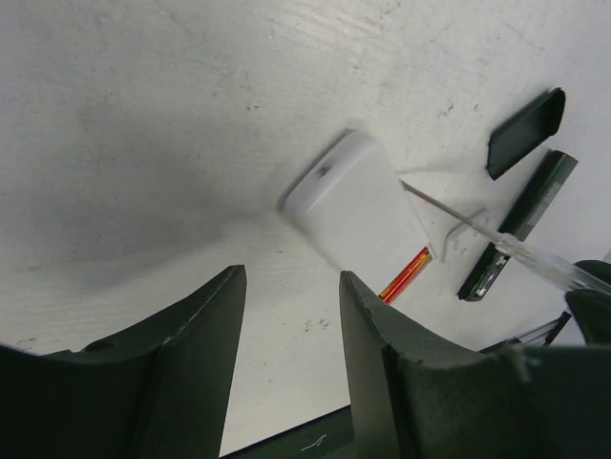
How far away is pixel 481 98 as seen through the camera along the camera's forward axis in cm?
21.6

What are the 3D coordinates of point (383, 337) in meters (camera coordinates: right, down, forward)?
(0.017, 0.023, 0.082)

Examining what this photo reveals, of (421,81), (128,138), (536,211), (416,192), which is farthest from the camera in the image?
(536,211)

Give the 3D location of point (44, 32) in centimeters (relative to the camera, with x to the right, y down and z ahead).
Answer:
(-6.8, -5.2, 9.7)

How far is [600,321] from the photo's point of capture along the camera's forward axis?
17.5 centimetres

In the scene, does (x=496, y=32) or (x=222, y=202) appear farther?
(x=496, y=32)

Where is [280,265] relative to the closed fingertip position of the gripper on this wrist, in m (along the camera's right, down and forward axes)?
(-0.007, -0.001, 0.046)

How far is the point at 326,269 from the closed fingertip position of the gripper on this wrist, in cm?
7.3

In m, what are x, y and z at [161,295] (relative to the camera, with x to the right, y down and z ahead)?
(-0.062, 0.027, 0.163)

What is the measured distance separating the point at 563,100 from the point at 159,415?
299mm

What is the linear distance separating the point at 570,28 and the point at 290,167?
20.7cm

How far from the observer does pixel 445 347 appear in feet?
0.248

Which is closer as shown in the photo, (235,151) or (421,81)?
(235,151)

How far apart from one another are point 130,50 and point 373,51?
0.317 ft

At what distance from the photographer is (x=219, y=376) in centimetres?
11.1

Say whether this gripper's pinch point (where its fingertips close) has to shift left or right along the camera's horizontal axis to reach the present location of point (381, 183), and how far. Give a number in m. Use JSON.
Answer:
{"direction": "right", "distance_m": 0.043}

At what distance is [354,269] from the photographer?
0.205 metres

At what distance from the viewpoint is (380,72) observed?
16.5 cm

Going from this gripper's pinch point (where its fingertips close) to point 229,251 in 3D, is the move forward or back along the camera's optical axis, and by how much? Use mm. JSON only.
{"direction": "forward", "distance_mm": 22}

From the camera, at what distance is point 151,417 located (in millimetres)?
64

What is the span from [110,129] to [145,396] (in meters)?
0.089

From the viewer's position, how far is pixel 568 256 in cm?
51.1

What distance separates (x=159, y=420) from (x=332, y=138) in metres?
0.134

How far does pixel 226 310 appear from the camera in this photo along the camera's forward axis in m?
0.119

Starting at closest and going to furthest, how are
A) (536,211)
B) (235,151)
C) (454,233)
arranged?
1. (235,151)
2. (454,233)
3. (536,211)

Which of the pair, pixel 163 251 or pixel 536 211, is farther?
pixel 536 211

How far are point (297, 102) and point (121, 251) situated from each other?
0.294ft
